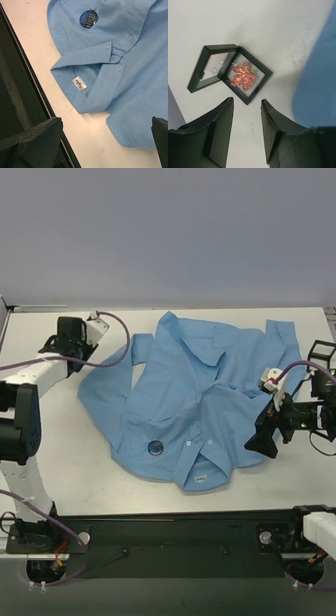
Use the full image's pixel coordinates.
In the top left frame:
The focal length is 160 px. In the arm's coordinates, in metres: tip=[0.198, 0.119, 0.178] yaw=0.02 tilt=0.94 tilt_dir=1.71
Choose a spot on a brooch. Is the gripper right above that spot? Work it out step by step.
Brooch: at (89, 18)
Spot straight below the gripper: (117, 110)
Offset right in the picture ≈ -0.067 m
Offset up in the picture ≈ 0.204 m
Picture right, in the arm's axes = (cos(yaw), sin(yaw)) = (cos(0.02), sin(0.02)) = (1.000, 0.020)
Picture up, in the arm's axes = (-sin(yaw), cos(yaw)) = (-0.020, 1.000)
Move = offset right × picture right + offset up × picture up = -0.067 × (1.000, 0.020) + 0.204 × (-0.020, 1.000) = (-0.071, 0.203) m
New position = tip + move = (0.198, 0.119) + (-0.071, 0.203) = (0.127, 0.322) m
Length of the move = √((-0.071)² + 0.203²) = 0.215 m
Lined up (within 0.02 m)? 0.215 ≥ 0.02, so no
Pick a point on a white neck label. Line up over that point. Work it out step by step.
White neck label: at (79, 83)
Spot straight below the gripper: (117, 110)
Offset right in the picture ≈ -0.085 m
Offset up in the picture ≈ 0.057 m
Picture right, in the arm's axes = (cos(yaw), sin(yaw)) = (cos(0.02), sin(0.02)) = (1.000, 0.020)
Picture up, in the arm's axes = (-sin(yaw), cos(yaw)) = (-0.020, 1.000)
Move = offset right × picture right + offset up × picture up = -0.085 × (1.000, 0.020) + 0.057 × (-0.020, 1.000) = (-0.086, 0.055) m
New position = tip + move = (0.198, 0.119) + (-0.086, 0.055) = (0.112, 0.174) m
Length of the move = √((-0.086)² + 0.055²) = 0.102 m
Lined up before the move (within 0.02 m)? 0.102 ≥ 0.02, so no
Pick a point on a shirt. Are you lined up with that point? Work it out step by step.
Shirt: at (160, 60)
Spot straight below the gripper: (117, 110)
Offset right in the picture ≈ 0.073 m
Offset up in the picture ≈ 0.085 m
Picture right, in the arm's axes = (cos(yaw), sin(yaw)) = (cos(0.02), sin(0.02)) = (1.000, 0.020)
Picture up, in the arm's axes = (-sin(yaw), cos(yaw)) = (-0.020, 1.000)
Move = offset right × picture right + offset up × picture up = 0.073 × (1.000, 0.020) + 0.085 × (-0.020, 1.000) = (0.071, 0.086) m
New position = tip + move = (0.198, 0.119) + (0.071, 0.086) = (0.269, 0.205) m
Length of the move = √(0.071² + 0.086²) = 0.112 m
Lined up (within 0.02 m)? 0.112 ≥ 0.02, so no
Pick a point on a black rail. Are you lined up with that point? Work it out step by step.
Black rail: at (3, 80)
Spot straight below the gripper: (117, 110)
Offset right in the picture ≈ -0.286 m
Offset up in the picture ≈ 0.070 m
Picture right, in the arm's axes = (cos(yaw), sin(yaw)) = (cos(0.02), sin(0.02)) = (1.000, 0.020)
Picture up, in the arm's axes = (-sin(yaw), cos(yaw)) = (-0.020, 1.000)
Move = offset right × picture right + offset up × picture up = -0.286 × (1.000, 0.020) + 0.070 × (-0.020, 1.000) = (-0.287, 0.064) m
New position = tip + move = (0.198, 0.119) + (-0.287, 0.064) = (-0.089, 0.183) m
Length of the move = √((-0.287)² + 0.064²) = 0.294 m
Lined up (within 0.02 m)? 0.294 ≥ 0.02, so no
